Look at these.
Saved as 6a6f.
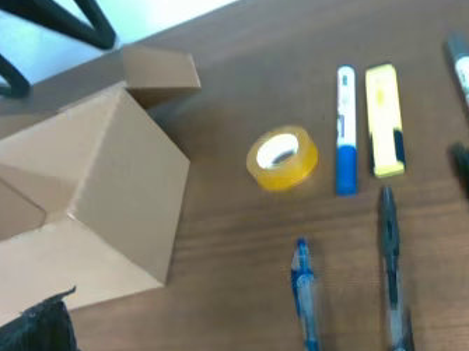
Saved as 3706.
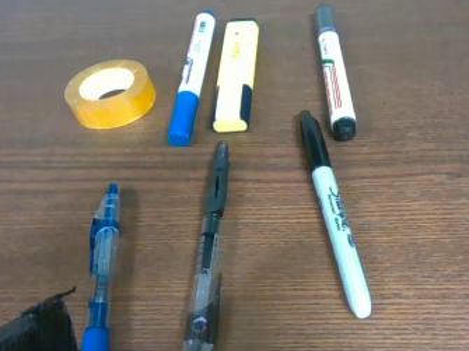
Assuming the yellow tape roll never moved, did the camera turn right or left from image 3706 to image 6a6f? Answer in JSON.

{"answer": "left"}

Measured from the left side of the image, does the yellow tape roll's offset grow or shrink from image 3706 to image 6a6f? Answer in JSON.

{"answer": "grow"}

